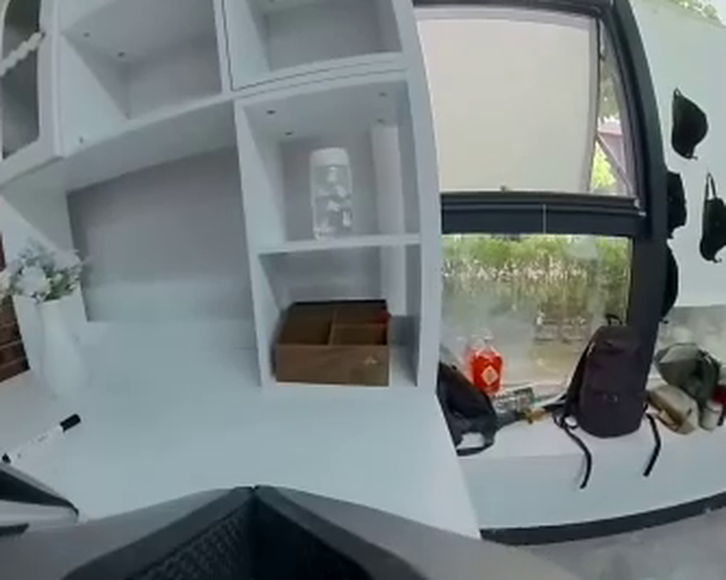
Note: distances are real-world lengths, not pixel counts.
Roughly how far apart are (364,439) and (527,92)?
1.358m

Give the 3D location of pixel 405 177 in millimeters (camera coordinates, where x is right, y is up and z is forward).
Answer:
(83, 209, 623)

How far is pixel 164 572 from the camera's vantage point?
0.048 meters

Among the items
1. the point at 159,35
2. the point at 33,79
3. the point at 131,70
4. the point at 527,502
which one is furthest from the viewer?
the point at 527,502

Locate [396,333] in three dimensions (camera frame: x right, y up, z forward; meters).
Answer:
(0.080, -0.100, 0.782)

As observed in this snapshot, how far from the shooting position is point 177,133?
0.553 metres

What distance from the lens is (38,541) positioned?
3.7 centimetres

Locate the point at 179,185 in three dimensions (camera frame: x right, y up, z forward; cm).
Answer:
(-48.4, 30.3, 79.2)

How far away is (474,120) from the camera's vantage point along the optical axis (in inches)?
46.18

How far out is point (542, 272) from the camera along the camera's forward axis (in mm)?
1269

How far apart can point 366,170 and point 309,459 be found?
0.665 meters

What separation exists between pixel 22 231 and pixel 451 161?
1365 millimetres

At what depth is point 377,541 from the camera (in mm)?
69

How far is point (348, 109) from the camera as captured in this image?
0.566 meters

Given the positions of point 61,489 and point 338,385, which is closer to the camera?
point 61,489

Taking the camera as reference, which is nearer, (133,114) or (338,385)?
(338,385)

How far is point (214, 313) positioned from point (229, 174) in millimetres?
388

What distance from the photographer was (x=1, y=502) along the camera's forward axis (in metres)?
0.099

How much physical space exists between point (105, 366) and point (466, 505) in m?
0.799

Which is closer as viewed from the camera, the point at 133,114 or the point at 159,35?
the point at 159,35

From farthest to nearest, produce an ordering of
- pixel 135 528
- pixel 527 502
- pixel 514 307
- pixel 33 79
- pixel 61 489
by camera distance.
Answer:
pixel 514 307, pixel 527 502, pixel 33 79, pixel 61 489, pixel 135 528

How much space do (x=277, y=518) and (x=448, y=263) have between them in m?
1.239

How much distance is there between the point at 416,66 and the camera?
1.526ft
